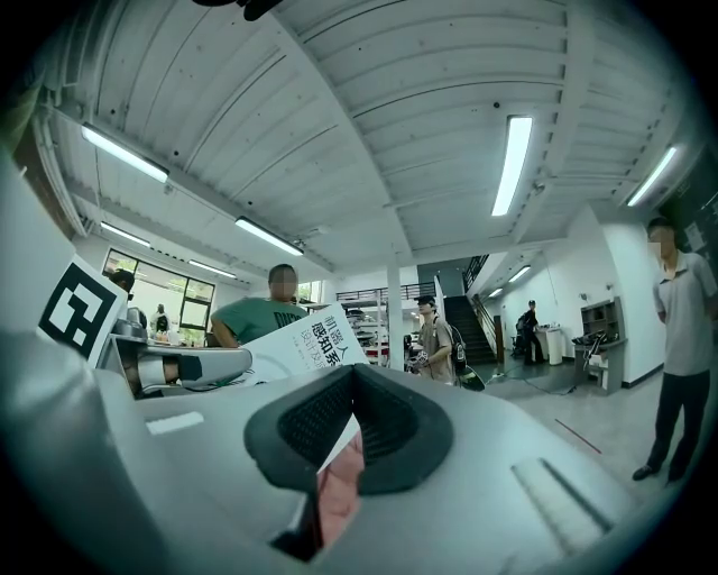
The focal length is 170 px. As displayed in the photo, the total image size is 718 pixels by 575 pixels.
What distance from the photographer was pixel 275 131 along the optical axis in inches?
45.14

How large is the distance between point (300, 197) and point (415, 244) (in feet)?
6.940

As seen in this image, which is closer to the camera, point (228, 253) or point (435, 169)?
point (435, 169)

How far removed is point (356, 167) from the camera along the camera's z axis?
1.593m

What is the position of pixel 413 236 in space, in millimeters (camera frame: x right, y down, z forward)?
(983, -788, 2753)

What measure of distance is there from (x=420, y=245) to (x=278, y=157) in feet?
8.576

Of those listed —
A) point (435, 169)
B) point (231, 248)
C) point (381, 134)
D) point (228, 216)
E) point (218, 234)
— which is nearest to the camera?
point (381, 134)

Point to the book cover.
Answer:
(303, 343)

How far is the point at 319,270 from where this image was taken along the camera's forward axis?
3822 millimetres

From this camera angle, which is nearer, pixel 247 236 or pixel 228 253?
pixel 247 236

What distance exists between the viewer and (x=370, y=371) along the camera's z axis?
0.308ft

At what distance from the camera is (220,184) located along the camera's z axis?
1.588m

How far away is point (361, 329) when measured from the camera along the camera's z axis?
9.413ft

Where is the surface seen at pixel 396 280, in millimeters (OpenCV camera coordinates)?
(774, -46, 3162)

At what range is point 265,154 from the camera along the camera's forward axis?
1.349 m

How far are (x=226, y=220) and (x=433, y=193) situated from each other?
9.880ft

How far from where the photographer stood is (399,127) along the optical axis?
45.37 inches

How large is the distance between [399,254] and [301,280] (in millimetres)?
2487
